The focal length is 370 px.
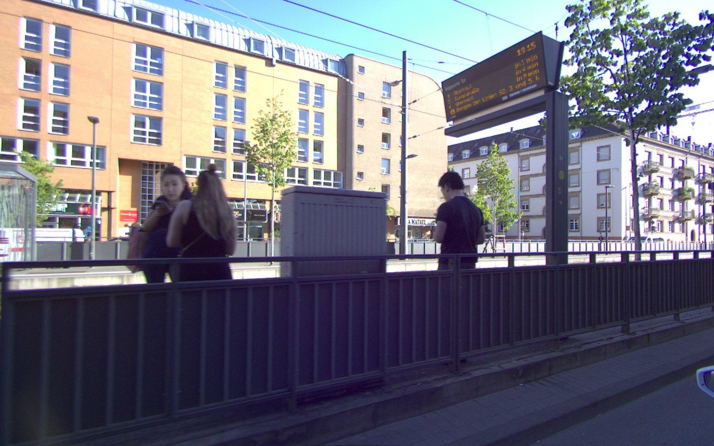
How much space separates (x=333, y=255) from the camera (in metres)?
2.62

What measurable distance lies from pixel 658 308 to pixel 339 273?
493 cm

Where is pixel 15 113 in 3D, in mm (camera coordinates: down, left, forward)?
(-7537, 23978, 25475)

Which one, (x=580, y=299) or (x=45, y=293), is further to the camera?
(x=45, y=293)

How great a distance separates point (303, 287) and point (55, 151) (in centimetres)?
3036

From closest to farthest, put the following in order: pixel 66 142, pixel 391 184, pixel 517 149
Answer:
pixel 66 142, pixel 391 184, pixel 517 149

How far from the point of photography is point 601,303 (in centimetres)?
427

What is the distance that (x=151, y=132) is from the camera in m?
32.3

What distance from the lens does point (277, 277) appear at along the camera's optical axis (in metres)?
11.4

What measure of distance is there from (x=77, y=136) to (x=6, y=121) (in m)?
3.95

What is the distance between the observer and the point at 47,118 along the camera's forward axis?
2645cm

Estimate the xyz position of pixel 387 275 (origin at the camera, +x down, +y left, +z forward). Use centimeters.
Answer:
(36, -21, 272)

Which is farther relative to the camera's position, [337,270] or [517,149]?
[517,149]

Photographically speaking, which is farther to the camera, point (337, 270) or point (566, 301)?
point (566, 301)

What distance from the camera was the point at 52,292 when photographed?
8.17 meters

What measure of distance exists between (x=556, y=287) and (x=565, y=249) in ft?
1.42

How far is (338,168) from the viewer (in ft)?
125

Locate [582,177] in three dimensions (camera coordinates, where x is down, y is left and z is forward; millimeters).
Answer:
(-6593, -31972, 52556)

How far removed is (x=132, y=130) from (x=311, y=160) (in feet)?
50.2

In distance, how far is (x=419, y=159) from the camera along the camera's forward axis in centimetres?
4250

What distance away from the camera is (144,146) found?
96.3 feet

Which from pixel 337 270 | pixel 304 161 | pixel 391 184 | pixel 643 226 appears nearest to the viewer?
pixel 337 270

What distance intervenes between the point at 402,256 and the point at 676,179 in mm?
75505
